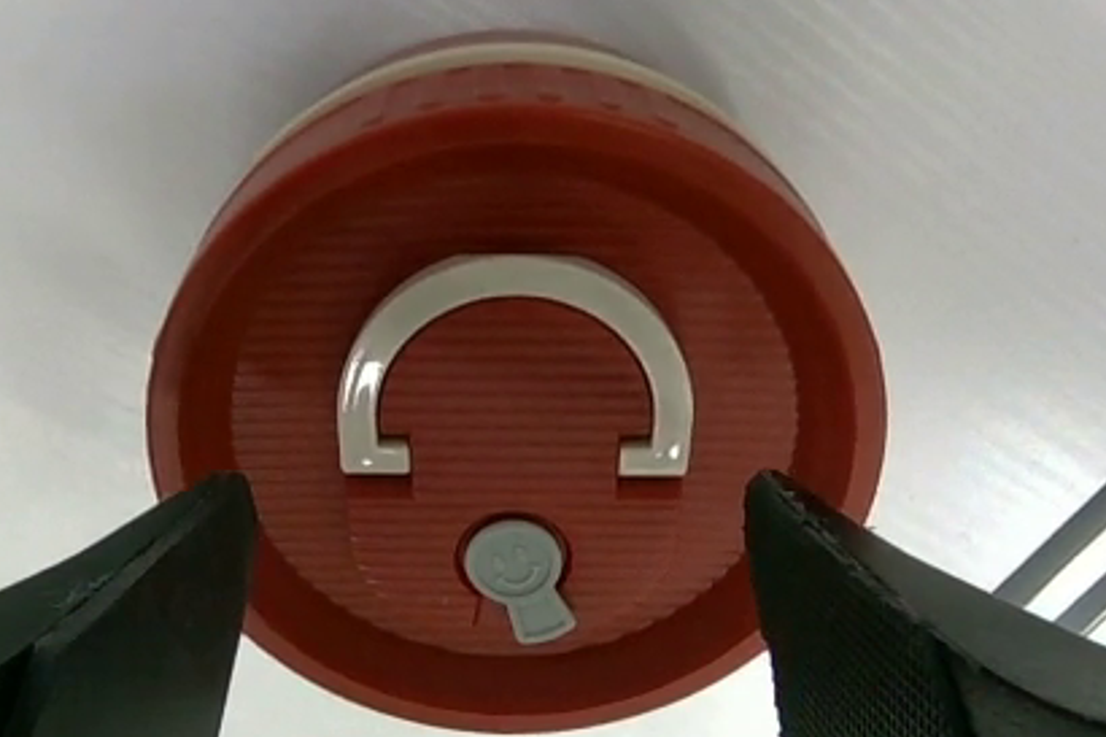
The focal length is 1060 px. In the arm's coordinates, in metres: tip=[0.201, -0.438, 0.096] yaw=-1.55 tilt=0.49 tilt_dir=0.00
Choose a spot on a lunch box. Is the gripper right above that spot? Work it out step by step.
Lunch box: at (516, 390)
Where the gripper would land: (490, 452)
Offset right in the picture ≈ 0.004 m
Offset up in the picture ≈ 0.011 m
Picture right, in the arm's axes = (cos(yaw), sin(yaw)) = (cos(-1.55), sin(-1.55)) = (0.021, -1.000)
Picture up, in the arm's axes = (-sin(yaw), cos(yaw)) = (1.000, 0.021)
Move = offset right * picture right + offset up * picture up = 0.004 * (0.021, -1.000) + 0.011 * (1.000, 0.021) = (0.011, -0.004) m
Target = tip + move = (0.201, -0.438) + (0.011, -0.004) = (0.212, -0.442) m
Length of the move = sqrt(0.011^2 + (-0.004)^2) = 0.012 m
Lined up (within 0.02 m)? 0.012 < 0.02, so yes
